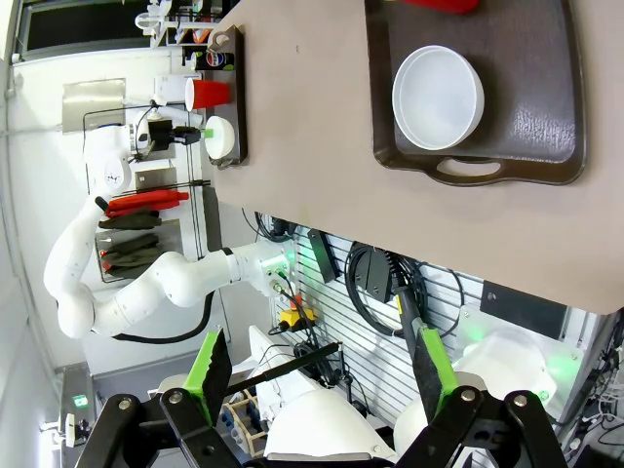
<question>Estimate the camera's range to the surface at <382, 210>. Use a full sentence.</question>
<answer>The surface at <382, 210> appears at a camera distance of 518 millimeters.</answer>
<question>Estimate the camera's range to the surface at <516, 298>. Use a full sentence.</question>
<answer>The surface at <516, 298> appears at a camera distance of 480 millimeters.</answer>
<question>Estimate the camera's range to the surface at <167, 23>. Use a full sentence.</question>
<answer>The surface at <167, 23> appears at a camera distance of 2017 millimeters.</answer>
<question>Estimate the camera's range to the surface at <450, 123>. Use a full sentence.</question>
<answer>The surface at <450, 123> appears at a camera distance of 378 millimeters.</answer>
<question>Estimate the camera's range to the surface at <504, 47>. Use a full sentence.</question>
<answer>The surface at <504, 47> appears at a camera distance of 297 millimeters.</answer>
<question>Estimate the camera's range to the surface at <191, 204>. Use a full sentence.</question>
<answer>The surface at <191, 204> appears at a camera distance of 4106 millimeters.</answer>
